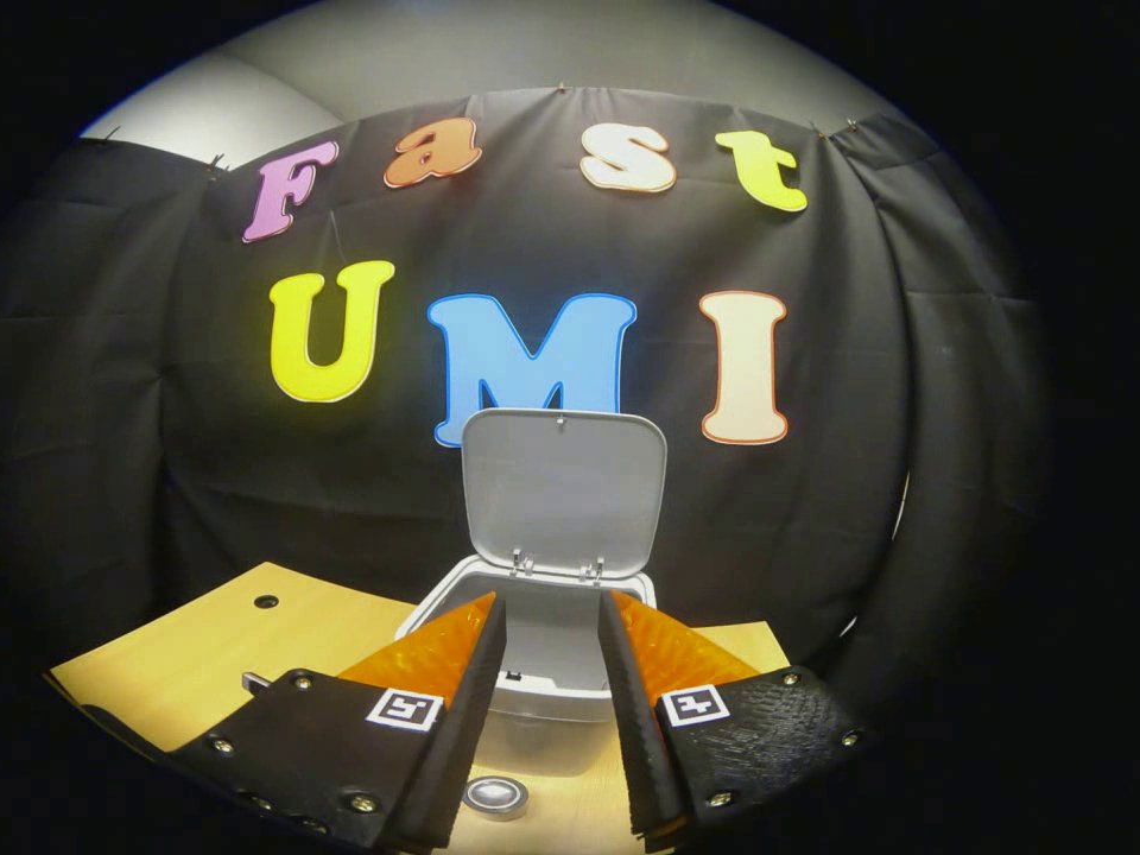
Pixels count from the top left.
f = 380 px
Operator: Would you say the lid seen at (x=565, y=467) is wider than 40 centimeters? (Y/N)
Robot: N.
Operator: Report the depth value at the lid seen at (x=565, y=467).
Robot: Approx. 35.6 centimeters.
